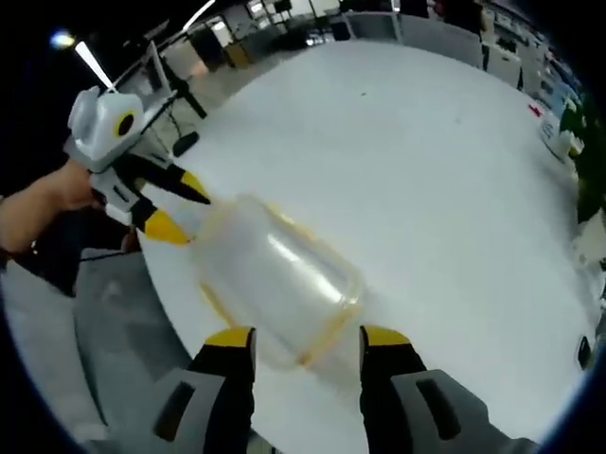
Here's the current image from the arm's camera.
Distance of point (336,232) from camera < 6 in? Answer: Nope
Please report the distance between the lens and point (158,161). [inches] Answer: 6.9 in
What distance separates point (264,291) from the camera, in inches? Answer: 9.4 in
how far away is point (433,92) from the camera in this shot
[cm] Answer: 31.8 cm
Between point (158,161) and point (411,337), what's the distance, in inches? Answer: 13.5 in
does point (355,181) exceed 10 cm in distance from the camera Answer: Yep
